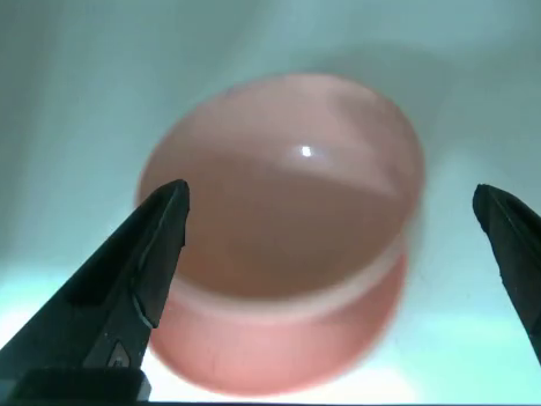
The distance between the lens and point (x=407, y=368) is 21.6cm.
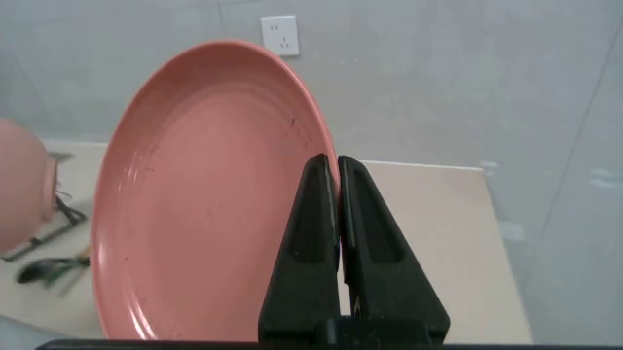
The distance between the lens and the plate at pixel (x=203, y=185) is 17.6cm.
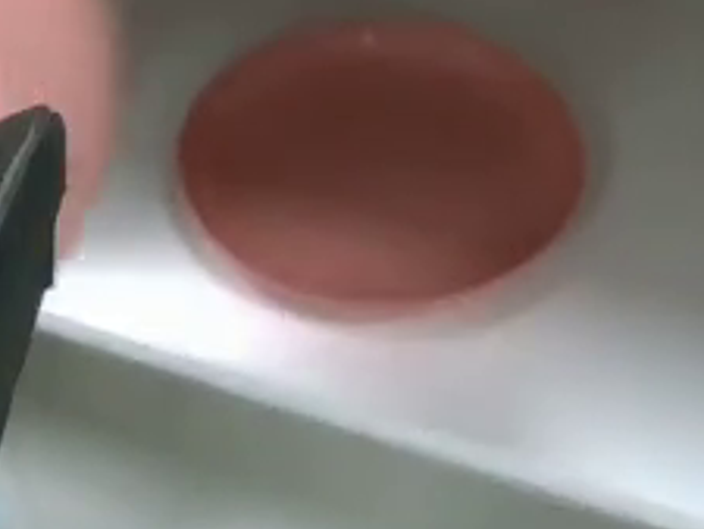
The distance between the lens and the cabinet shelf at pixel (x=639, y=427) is 39.3cm.
